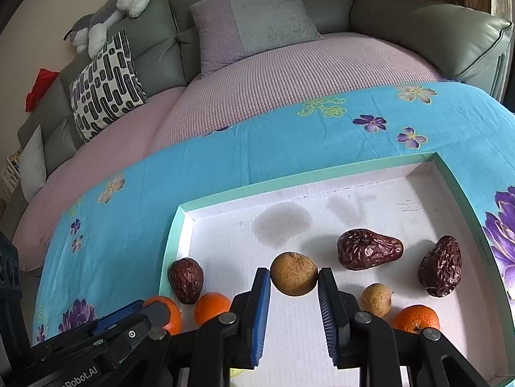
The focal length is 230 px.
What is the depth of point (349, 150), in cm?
27.4
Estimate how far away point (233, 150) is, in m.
0.329
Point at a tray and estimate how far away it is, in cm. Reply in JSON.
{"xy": [410, 198], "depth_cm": 21.5}
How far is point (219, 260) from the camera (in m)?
0.226
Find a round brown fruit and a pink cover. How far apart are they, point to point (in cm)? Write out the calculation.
Round brown fruit: at (293, 273), depth ≈ 12.0 cm
Pink cover: at (277, 78), depth ≈ 44.5 cm
Offset across the image ≈ 33.6 cm
Depth offset = 44.5 − 12.0 = 32.5 cm
Distance = √(offset across the image² + depth offset²) = √(33.6² + 32.5²) = 46.7 cm
